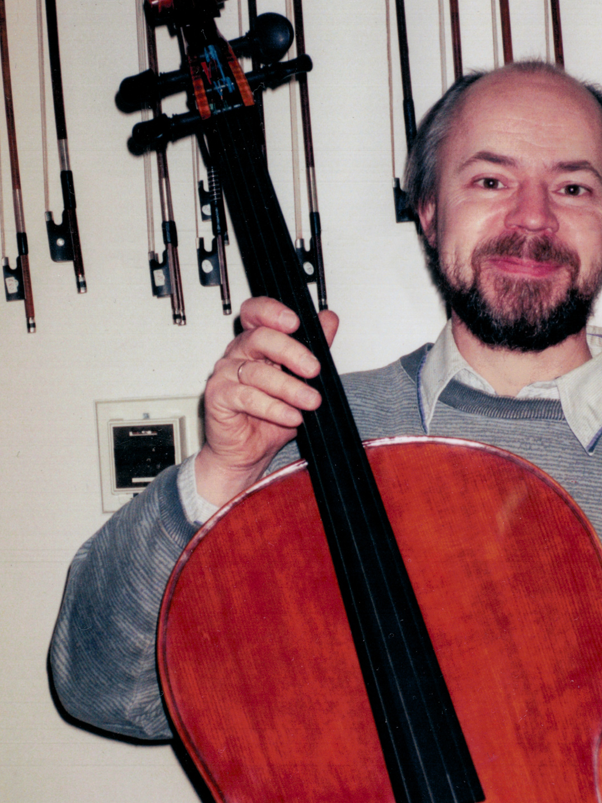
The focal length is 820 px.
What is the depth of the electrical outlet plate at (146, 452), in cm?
143.3
